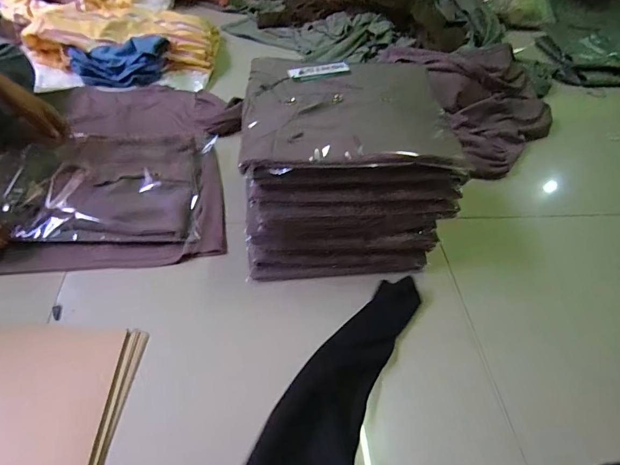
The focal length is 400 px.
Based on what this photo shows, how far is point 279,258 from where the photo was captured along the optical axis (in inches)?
23.13

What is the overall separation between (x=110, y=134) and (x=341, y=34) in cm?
66.5

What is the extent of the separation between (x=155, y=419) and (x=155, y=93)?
72.2 cm

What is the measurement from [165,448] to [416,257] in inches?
17.02

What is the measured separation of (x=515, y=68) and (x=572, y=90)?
200 millimetres

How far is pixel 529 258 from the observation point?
0.734 metres

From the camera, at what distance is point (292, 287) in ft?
2.005

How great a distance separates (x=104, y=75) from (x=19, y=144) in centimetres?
27.1

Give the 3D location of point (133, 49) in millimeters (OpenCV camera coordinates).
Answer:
(-404, -420, 914)

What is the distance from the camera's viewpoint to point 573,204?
1.055m

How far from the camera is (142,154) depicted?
2.392 feet

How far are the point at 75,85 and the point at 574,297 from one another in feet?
3.678

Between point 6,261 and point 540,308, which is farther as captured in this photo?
point 540,308

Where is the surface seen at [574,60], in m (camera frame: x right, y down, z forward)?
(0.745, -0.483, 1.142)

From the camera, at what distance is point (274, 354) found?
0.553 meters

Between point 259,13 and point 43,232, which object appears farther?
point 259,13

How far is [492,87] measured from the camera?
37.06 inches

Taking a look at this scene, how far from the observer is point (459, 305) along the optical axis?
0.604 meters

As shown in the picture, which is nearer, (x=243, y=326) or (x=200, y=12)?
(x=243, y=326)

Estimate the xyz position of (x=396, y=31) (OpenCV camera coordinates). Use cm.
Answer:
(25.3, -58.8, 118.0)

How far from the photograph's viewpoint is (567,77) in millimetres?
1141

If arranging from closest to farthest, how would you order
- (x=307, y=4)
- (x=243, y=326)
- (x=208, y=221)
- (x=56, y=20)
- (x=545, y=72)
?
(x=243, y=326)
(x=208, y=221)
(x=56, y=20)
(x=545, y=72)
(x=307, y=4)

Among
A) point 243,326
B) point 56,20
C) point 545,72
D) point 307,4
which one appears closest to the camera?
point 243,326
